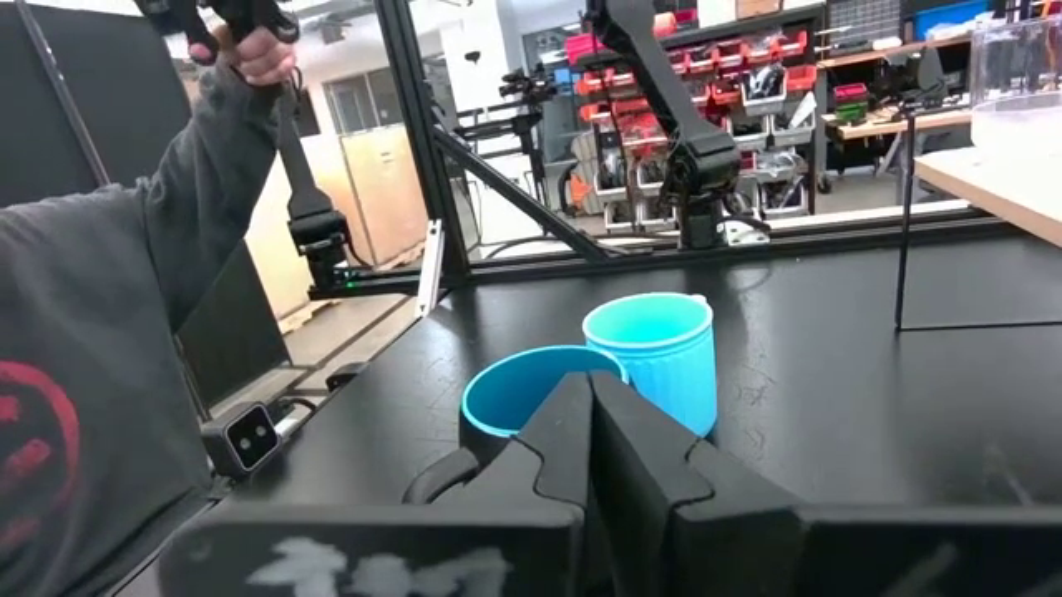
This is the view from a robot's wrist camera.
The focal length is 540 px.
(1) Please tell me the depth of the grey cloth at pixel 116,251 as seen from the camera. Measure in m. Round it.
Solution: Maybe 0.49 m.
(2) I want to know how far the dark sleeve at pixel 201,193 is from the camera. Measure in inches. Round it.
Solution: 21 in, roughly.
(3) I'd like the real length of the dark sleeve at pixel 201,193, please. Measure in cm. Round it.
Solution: close to 20 cm
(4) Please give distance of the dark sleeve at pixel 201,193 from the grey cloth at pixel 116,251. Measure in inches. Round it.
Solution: The distance is about 4 in.
